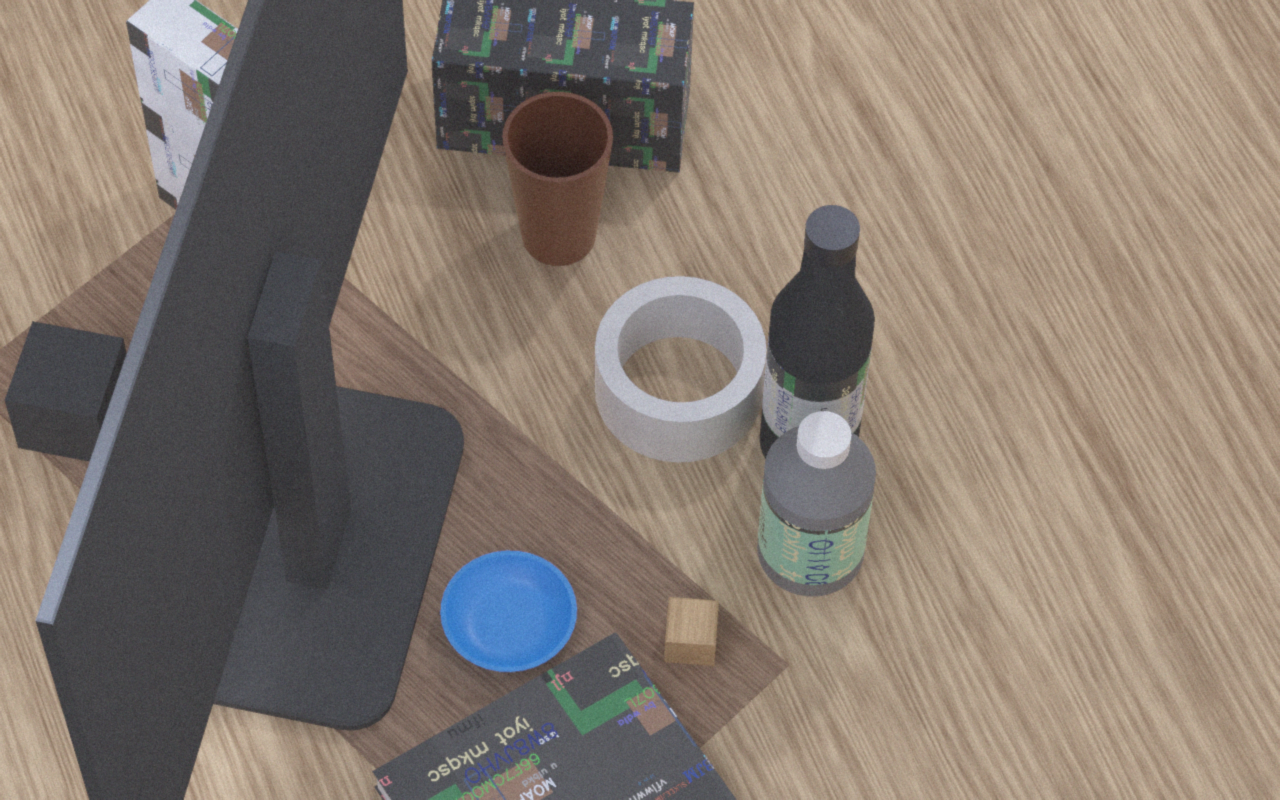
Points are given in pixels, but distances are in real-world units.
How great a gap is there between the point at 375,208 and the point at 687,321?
0.716ft

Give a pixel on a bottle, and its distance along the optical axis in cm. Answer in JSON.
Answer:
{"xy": [815, 506], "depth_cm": 192.7}

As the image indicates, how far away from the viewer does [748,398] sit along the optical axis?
2031 mm

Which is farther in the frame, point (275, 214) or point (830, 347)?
point (830, 347)

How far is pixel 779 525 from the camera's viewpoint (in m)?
1.955

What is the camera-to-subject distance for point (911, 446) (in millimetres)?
2065

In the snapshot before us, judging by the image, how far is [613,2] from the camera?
2.117m

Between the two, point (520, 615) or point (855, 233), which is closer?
point (855, 233)

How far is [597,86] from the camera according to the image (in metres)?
2.095

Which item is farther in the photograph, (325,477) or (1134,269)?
(1134,269)

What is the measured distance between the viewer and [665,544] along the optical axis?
6.651 feet

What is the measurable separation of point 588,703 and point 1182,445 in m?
0.406

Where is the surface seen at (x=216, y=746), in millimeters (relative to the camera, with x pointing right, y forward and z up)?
(-243, 1955, -199)

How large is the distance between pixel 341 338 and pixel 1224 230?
560 mm

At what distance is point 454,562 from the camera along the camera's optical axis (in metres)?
2.018

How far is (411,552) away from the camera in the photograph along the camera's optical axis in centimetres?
201.0

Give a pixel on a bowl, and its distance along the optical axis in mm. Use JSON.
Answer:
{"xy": [508, 611], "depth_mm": 1997}

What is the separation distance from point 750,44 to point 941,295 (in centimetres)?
22.5

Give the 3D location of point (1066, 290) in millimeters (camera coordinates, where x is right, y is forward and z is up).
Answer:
(266, 2124, 68)
